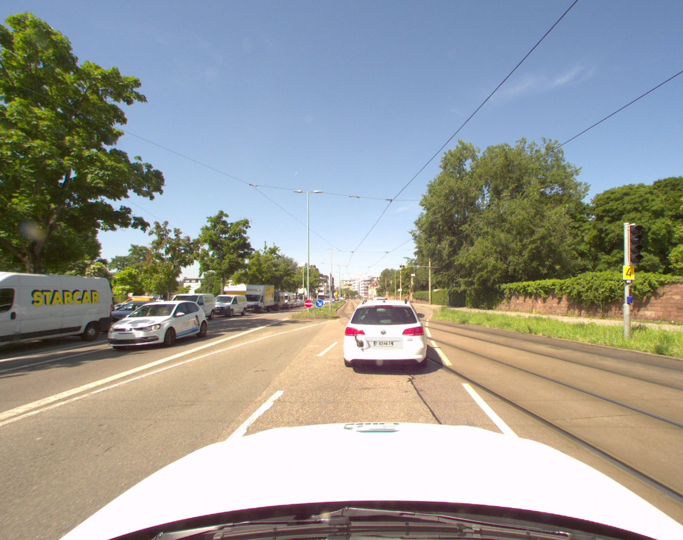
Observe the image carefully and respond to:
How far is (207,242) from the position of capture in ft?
112

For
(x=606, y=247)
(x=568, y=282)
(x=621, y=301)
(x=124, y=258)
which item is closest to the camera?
(x=621, y=301)

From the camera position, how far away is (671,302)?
46.2 ft

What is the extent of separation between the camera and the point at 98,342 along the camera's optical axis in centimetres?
1343

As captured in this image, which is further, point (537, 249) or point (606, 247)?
point (606, 247)

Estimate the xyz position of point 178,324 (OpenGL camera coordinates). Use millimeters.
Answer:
(-5336, -1802, -11603)

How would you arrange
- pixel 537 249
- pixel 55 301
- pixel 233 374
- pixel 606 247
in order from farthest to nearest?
pixel 606 247
pixel 537 249
pixel 55 301
pixel 233 374

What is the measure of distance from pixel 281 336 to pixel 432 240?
30.3 m

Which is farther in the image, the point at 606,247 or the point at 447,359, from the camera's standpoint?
the point at 606,247

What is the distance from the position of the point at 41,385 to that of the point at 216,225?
32236mm

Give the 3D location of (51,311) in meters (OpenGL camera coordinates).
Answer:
(-9.70, -1.44, -12.17)

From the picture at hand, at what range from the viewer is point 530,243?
29.6 metres

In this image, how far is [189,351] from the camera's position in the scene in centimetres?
963

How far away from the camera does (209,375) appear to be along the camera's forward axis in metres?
6.70

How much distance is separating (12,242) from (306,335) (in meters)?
13.2

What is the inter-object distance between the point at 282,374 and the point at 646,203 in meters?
71.5

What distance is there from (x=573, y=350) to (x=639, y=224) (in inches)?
2463

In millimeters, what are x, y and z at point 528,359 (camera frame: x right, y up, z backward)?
(4213, -1997, -7209)

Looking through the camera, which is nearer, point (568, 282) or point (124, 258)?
point (568, 282)

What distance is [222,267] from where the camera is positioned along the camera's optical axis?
3459cm

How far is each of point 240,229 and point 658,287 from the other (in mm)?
32761

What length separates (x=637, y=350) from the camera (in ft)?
26.3

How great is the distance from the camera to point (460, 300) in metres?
43.1
